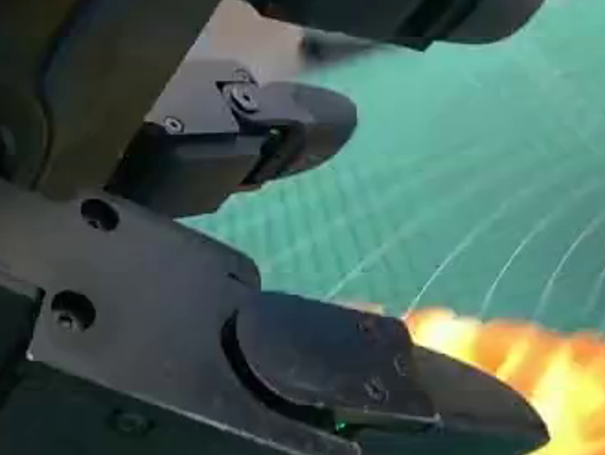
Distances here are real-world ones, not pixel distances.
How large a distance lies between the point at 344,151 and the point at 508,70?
0.325 ft

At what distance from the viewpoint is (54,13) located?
0.061 m

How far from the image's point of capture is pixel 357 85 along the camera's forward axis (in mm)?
428

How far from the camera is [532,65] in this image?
39.2cm

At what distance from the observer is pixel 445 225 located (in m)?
0.321

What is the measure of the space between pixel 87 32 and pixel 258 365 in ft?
0.118

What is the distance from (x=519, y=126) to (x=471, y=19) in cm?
23.8

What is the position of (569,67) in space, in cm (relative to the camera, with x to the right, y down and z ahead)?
(13.6, -8.2, 38.1)

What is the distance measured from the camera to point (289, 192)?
0.371m

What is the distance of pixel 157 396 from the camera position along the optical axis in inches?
2.55

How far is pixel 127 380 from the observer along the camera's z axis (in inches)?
2.50

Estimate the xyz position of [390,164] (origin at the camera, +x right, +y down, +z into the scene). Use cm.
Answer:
(4.3, -3.1, 36.3)

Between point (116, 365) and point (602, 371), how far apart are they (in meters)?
0.180

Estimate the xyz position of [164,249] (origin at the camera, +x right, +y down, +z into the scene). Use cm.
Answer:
(-1.5, 0.2, 7.5)

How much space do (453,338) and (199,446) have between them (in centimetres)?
17.0

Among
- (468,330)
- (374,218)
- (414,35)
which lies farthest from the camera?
(374,218)

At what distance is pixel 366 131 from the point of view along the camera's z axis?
389 millimetres

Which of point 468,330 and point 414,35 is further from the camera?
point 468,330

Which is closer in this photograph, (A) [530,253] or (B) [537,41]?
(A) [530,253]

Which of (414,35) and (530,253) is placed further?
(530,253)

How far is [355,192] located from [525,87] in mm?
106

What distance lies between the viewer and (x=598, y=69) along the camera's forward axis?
0.372m

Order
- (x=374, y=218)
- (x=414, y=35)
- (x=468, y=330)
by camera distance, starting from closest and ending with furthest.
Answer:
(x=414, y=35) < (x=468, y=330) < (x=374, y=218)
